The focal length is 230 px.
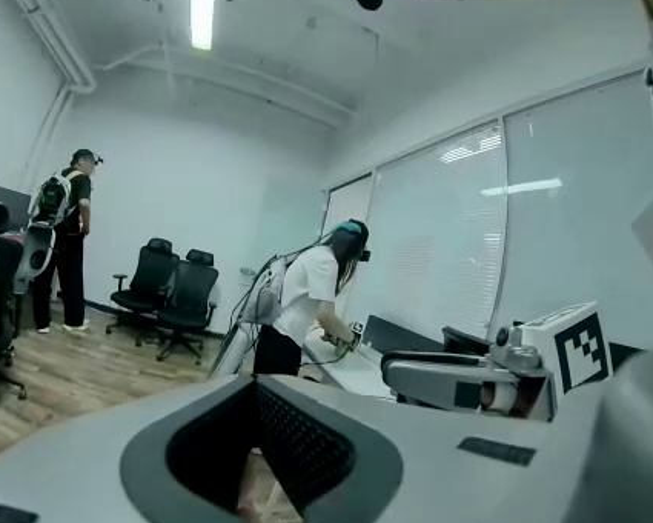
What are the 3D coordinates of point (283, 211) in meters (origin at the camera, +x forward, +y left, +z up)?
(3.063, 0.562, 0.680)

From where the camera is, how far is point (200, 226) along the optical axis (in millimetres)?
2575

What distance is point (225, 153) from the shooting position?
2666 millimetres

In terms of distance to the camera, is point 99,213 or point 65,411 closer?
point 65,411

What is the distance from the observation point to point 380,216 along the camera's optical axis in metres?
2.17

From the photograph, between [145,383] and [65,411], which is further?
[145,383]

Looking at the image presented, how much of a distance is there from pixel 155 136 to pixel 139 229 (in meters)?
1.27

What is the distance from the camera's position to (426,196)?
176.0 centimetres

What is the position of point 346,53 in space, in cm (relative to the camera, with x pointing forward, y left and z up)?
(223.2, -38.1, 239.0)

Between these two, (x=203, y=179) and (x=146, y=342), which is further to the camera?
(x=203, y=179)

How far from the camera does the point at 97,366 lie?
116.5cm

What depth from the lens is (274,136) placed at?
9.757ft

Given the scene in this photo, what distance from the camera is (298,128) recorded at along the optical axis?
314.4 centimetres

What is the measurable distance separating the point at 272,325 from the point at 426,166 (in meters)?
1.66

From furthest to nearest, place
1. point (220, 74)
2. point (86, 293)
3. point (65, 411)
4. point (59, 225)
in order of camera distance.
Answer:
1. point (220, 74)
2. point (86, 293)
3. point (59, 225)
4. point (65, 411)

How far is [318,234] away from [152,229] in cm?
222.8

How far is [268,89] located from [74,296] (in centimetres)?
342.1

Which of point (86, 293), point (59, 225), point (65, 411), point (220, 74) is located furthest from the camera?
point (220, 74)

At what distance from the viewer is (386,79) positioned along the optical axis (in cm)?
243.7

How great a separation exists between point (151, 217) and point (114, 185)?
26.17 inches

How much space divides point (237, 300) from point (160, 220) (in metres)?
1.44

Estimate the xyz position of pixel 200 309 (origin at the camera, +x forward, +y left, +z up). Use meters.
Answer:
(2.412, 1.452, -0.586)

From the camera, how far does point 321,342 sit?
1.63 metres
